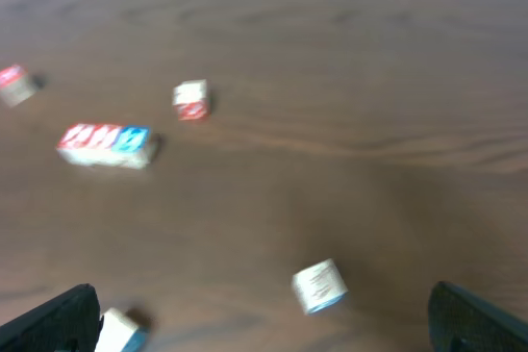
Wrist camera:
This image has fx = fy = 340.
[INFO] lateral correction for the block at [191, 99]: left
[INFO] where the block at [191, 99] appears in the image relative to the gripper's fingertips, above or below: above
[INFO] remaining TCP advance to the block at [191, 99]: 324 millimeters
